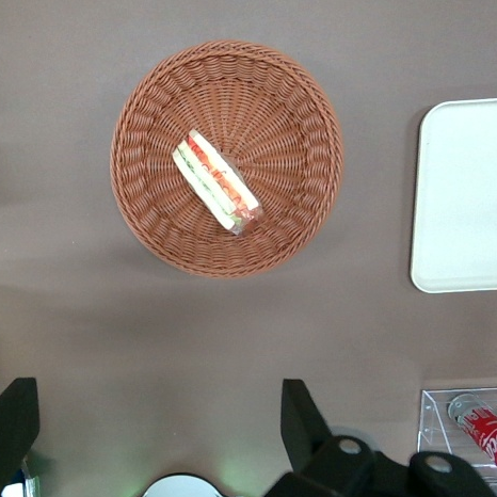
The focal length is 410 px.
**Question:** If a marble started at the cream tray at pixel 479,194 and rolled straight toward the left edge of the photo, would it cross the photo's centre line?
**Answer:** Yes.

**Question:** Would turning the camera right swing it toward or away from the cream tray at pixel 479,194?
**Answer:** Toward.

